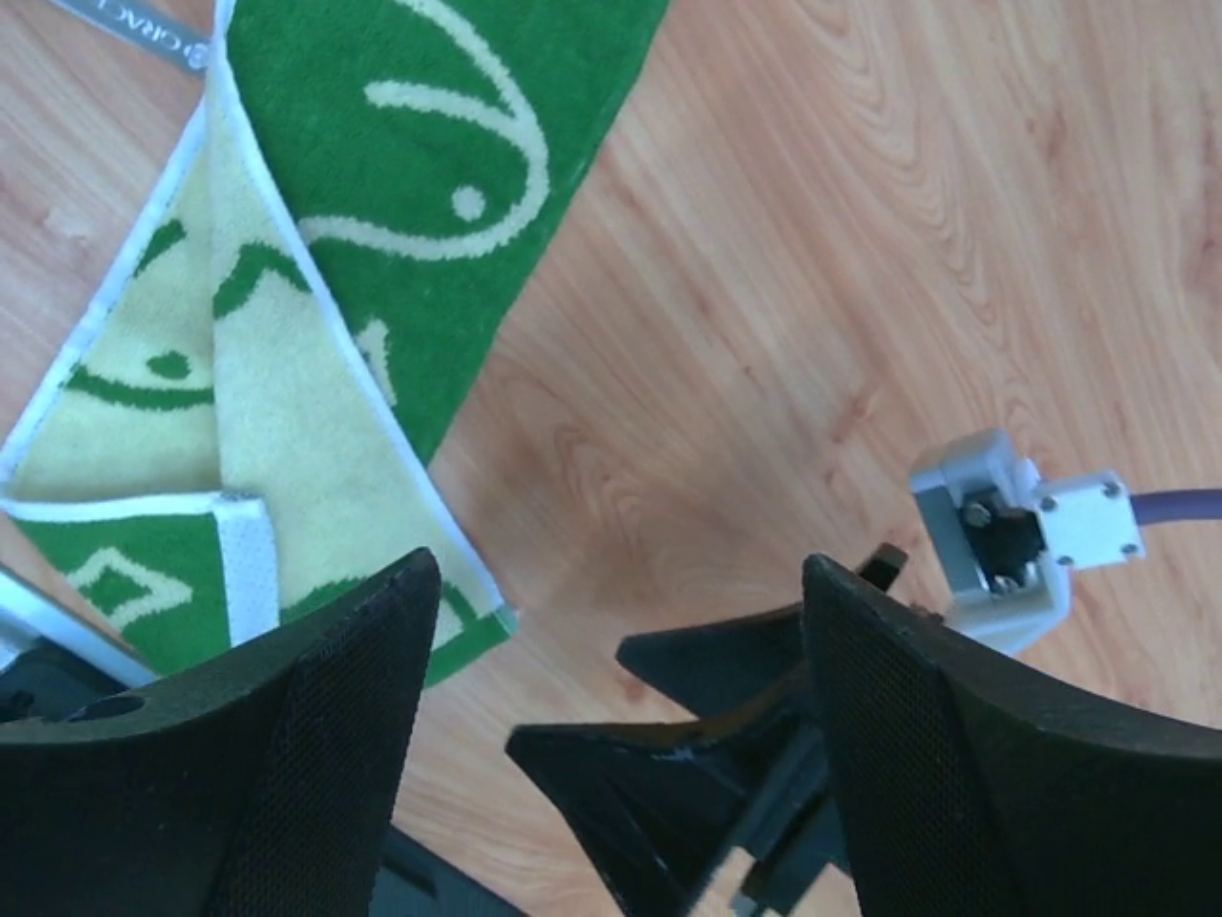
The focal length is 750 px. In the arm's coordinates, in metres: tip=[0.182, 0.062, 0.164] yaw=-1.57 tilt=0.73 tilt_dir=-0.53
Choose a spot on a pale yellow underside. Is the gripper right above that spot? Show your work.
Pale yellow underside: at (287, 402)
Spot straight below the gripper: (454, 424)
Offset right in the image ≈ -0.058 m
Offset up in the image ≈ 0.014 m
Image right, in the arm's axes = (cos(yaw), sin(yaw)) = (cos(-1.57), sin(-1.57)) = (0.001, -1.000)
Image up, in the arm's axes = (-sin(yaw), cos(yaw)) = (1.000, 0.001)
Move = offset right × image right + offset up × image up = -0.058 × (0.001, -1.000) + 0.014 × (1.000, 0.001) = (0.014, 0.058) m
Goal = tip + move = (0.182, 0.062) + (0.014, 0.058) = (0.196, 0.120) m
Distance to move = √(0.014² + 0.058²) = 0.060 m
Lined up (within 0.02 m)? 0.060 ≥ 0.02, so no
